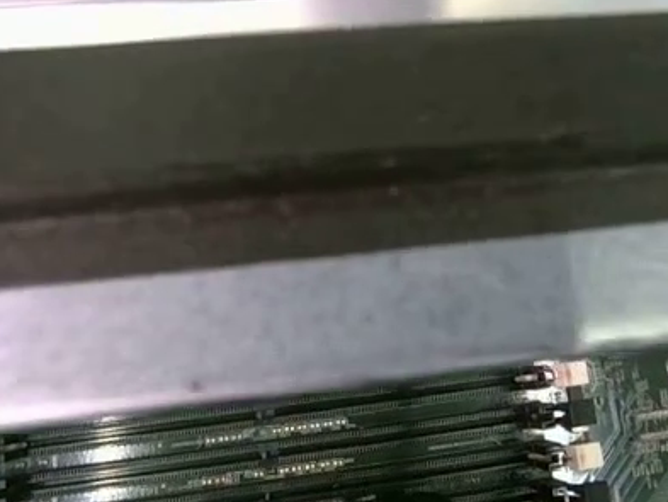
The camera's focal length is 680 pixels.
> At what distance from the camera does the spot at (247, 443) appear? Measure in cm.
roughly 17.5 cm
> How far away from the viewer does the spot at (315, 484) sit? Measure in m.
roughly 0.174 m
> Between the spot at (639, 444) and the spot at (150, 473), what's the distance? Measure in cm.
roughly 13.2 cm
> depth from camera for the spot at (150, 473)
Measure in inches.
roughly 6.7 in
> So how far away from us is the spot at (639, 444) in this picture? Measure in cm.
roughly 18.3 cm
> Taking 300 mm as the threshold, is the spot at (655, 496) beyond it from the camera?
no
